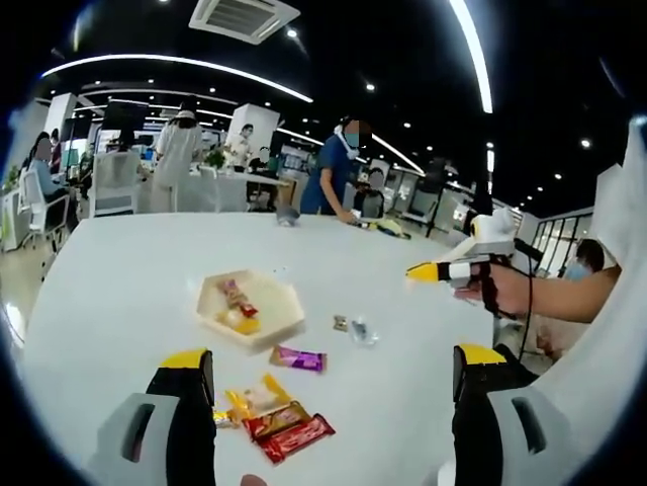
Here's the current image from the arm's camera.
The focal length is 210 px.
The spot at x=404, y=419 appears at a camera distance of 9 in.
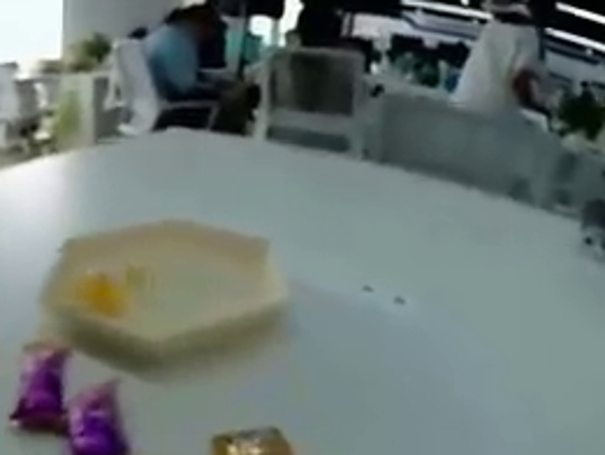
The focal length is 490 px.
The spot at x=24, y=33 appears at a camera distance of 179 in.
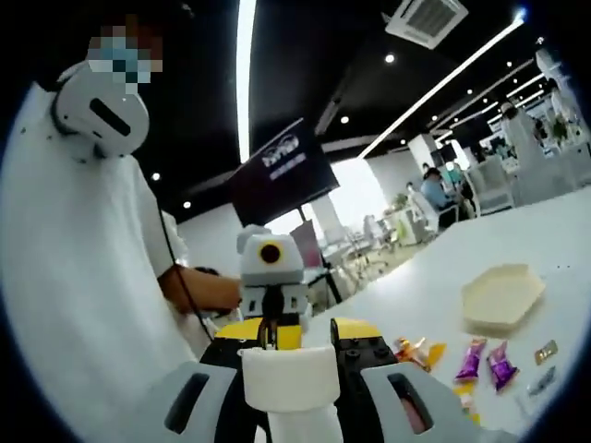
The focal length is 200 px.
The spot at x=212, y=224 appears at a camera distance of 174 in.
